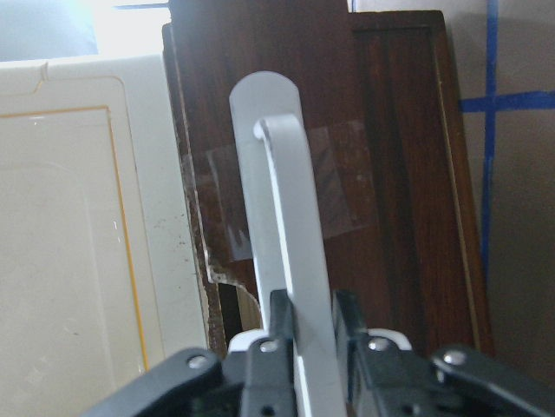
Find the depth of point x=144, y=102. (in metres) 0.279
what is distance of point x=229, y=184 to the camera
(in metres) 0.173
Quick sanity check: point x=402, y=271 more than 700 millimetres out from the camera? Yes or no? no
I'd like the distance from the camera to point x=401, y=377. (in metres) 0.089
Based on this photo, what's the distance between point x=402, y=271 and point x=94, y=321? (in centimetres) 21.5
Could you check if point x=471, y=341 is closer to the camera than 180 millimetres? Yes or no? no
